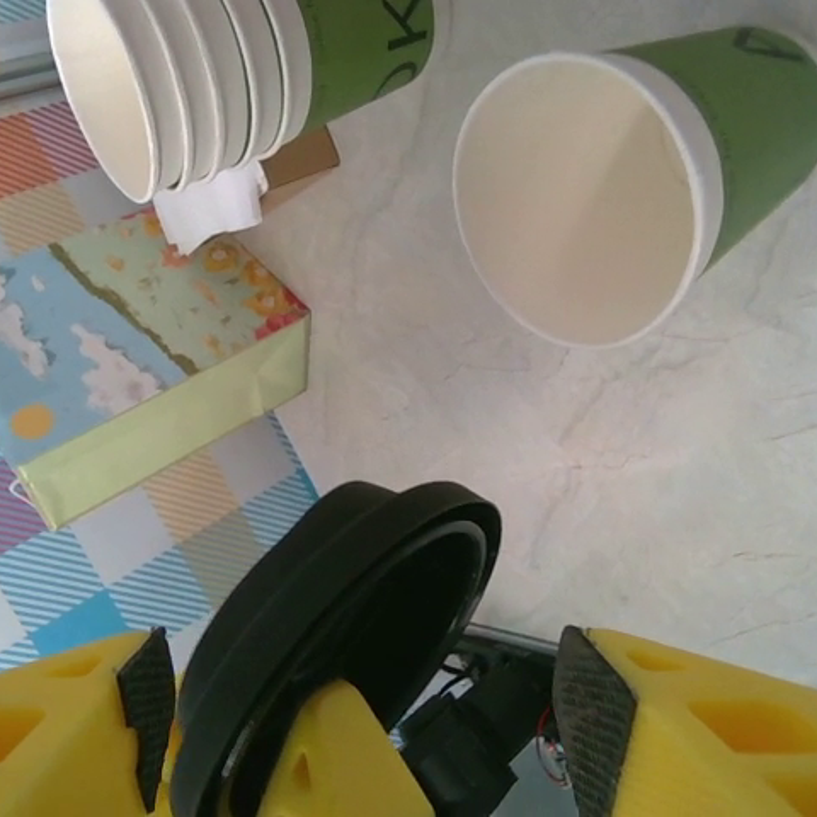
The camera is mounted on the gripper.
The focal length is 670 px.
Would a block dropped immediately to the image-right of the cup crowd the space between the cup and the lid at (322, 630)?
no
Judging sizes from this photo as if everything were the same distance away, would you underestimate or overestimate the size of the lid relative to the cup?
overestimate
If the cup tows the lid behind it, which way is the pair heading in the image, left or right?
right
